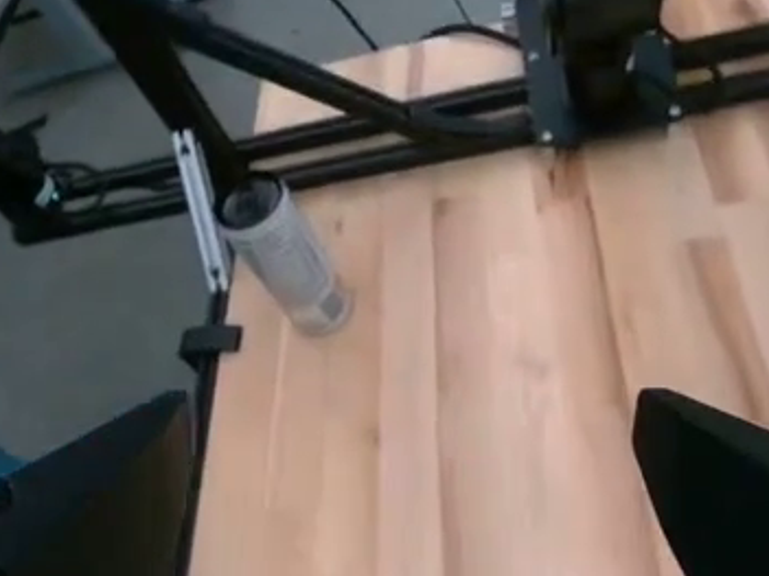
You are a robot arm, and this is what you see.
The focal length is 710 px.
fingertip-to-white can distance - 40.2 cm.
